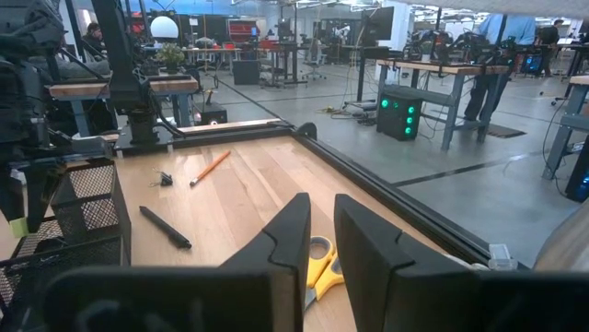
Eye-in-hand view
Input: Estimate the camera's range to the spot at (173, 82). No need to be exact.
Output: Depth: 1.8 meters.
Input: Which of the spot at (421, 98) or the spot at (331, 80) is the shorter distance from the camera?
Output: the spot at (421, 98)
Input: Is the distance from the camera to the spot at (305, 114) smaller than the distance from the camera to the spot at (273, 86)? Answer yes or no.
Output: yes
